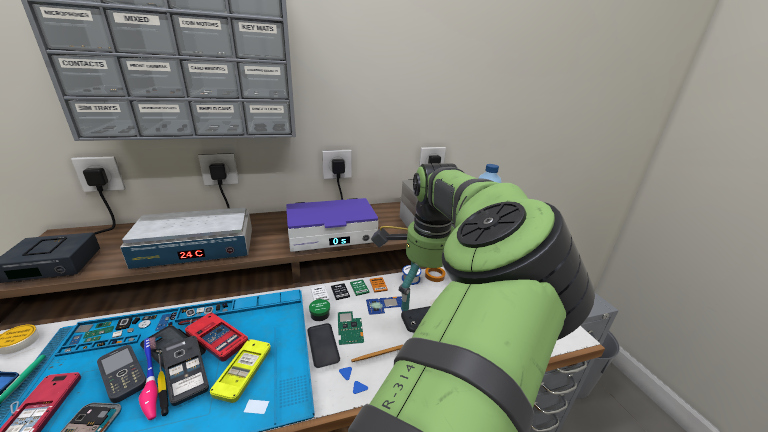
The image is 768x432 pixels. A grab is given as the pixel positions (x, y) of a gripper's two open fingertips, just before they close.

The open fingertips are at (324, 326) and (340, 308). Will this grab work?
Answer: No

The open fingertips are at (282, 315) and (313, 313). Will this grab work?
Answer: No

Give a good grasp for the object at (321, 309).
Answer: [[305, 314], [334, 311]]

